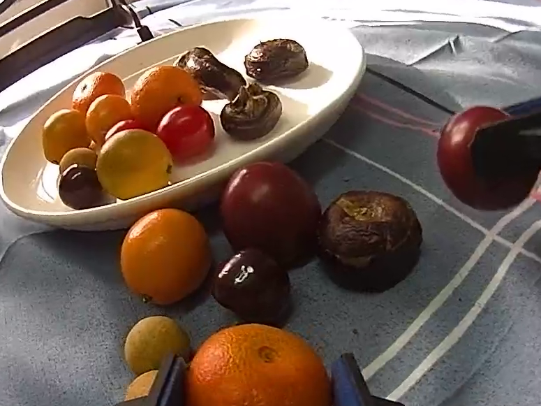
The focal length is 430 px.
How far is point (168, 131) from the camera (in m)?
0.226
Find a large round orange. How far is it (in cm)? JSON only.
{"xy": [257, 393], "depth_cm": 10.5}
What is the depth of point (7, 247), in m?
0.226
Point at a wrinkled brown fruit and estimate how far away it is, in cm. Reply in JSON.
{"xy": [369, 240], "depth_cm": 15.2}
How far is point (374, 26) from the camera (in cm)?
34.9
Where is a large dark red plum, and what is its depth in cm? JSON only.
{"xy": [270, 212], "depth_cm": 16.3}
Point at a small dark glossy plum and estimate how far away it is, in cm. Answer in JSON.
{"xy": [253, 286], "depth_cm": 15.0}
